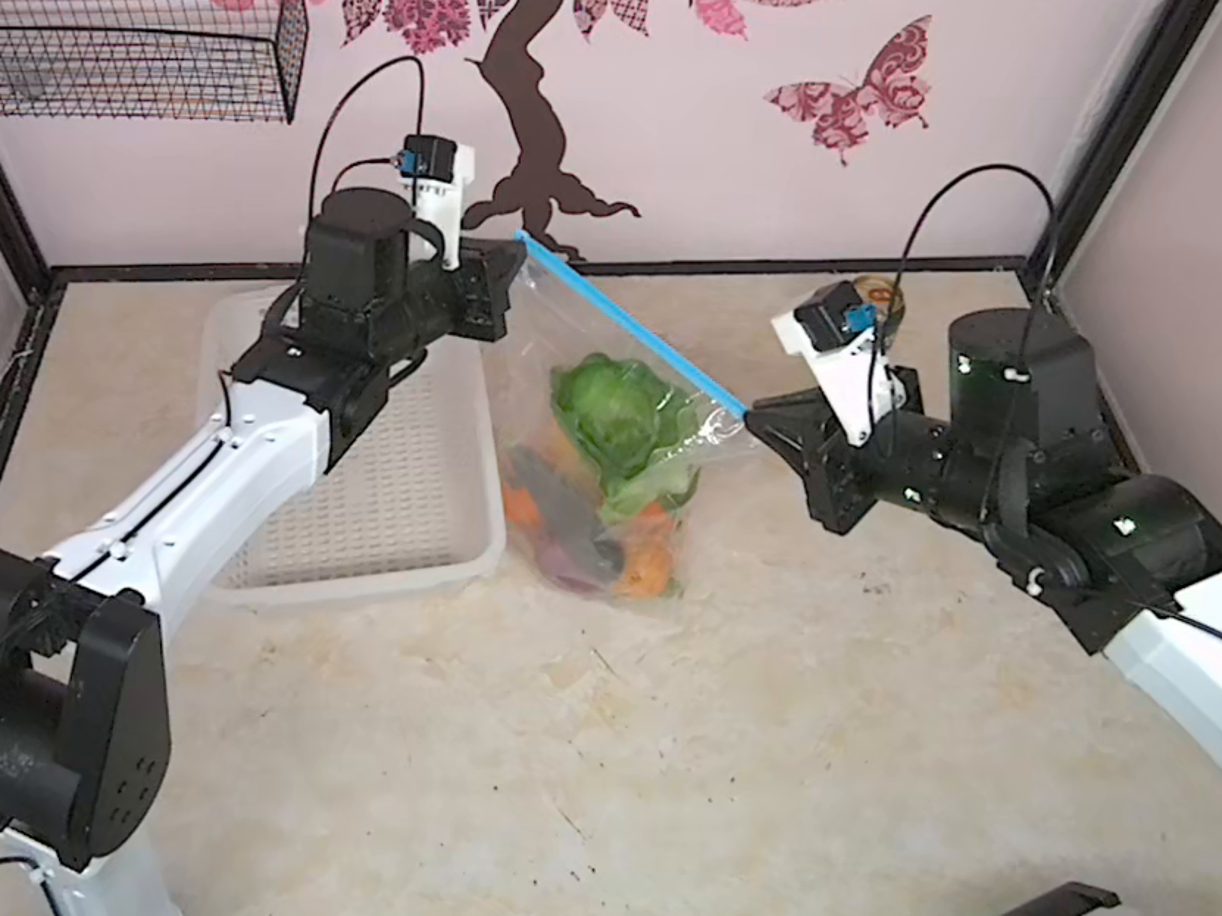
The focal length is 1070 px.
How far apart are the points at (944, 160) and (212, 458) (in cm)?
94.0
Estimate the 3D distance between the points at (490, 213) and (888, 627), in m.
0.612
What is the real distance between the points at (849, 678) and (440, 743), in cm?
35.7
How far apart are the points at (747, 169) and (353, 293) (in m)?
0.678
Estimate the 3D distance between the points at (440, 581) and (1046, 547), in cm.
48.0
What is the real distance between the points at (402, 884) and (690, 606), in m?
0.340
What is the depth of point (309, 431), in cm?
61.2
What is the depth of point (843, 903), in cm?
81.3
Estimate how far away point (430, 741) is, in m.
0.901
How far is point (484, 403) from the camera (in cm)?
98.5
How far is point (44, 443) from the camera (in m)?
1.098
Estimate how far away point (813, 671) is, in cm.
93.4
